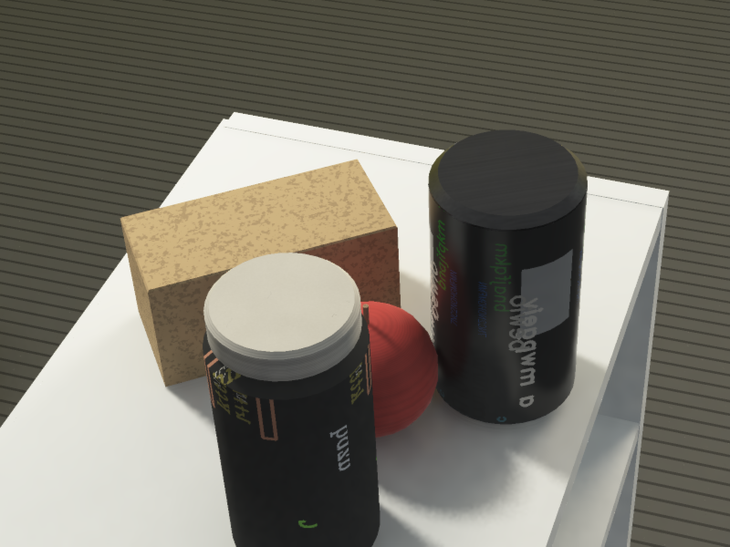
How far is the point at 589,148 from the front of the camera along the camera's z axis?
2.68 meters

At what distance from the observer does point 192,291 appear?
68.8 cm

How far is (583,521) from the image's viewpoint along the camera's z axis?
858 millimetres

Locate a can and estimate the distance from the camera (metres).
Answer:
(505, 273), 0.628 metres

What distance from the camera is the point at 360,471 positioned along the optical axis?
600 millimetres

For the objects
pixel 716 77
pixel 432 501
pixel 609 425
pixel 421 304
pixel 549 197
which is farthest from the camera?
pixel 716 77

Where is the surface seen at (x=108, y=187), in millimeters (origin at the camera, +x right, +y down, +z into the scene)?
(-445, -150, 2656)

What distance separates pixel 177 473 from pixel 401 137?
2.08 meters

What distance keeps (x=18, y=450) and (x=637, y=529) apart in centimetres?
147.2

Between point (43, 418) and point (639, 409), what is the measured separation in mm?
368

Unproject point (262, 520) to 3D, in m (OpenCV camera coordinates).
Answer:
(-0.040, 0.097, 0.604)

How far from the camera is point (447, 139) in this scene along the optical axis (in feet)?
8.91

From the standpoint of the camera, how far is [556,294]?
2.111ft

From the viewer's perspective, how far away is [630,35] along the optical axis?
9.648ft

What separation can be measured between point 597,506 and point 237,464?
33.5 centimetres

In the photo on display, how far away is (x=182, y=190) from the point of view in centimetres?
83.2

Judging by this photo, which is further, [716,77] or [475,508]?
[716,77]

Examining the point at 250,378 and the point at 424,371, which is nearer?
the point at 250,378
